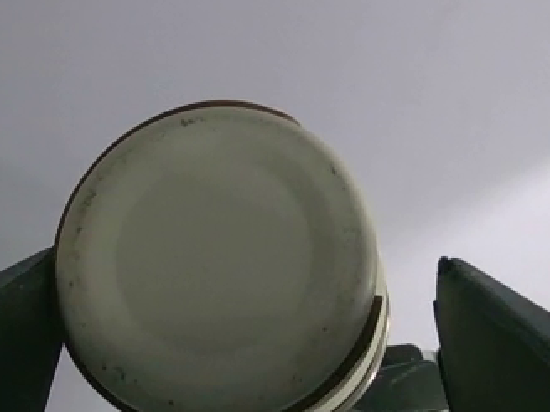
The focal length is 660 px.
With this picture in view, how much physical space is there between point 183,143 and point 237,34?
1.914 ft

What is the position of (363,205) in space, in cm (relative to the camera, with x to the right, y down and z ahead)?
(1.8, 0.0, 13.2)

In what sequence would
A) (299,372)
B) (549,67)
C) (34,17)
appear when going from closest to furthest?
(299,372) → (34,17) → (549,67)

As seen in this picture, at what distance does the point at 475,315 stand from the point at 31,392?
0.085m

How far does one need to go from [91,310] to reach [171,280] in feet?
0.056

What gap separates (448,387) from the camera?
5.30 inches

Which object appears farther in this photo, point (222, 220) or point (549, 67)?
point (549, 67)

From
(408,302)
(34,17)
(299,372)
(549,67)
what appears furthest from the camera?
(549,67)

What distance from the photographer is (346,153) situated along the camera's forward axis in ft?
2.312

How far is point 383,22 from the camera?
2.381 ft

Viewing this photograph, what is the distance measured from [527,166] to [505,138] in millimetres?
41

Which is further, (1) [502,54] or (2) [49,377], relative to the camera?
(1) [502,54]

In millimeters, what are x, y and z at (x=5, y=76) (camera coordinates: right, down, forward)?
(-266, -128, 643)

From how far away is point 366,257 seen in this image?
127 millimetres

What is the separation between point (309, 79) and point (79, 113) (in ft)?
0.792

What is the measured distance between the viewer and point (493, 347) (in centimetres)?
10.7

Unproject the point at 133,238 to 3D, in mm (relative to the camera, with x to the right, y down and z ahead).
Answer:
(-28, 6, 132)

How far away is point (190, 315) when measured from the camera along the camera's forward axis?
0.127m

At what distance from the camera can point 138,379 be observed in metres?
0.126

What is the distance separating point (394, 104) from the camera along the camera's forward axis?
0.720 m

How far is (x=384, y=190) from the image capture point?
710 millimetres

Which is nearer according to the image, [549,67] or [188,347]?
[188,347]

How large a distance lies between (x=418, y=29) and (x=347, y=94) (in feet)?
0.379
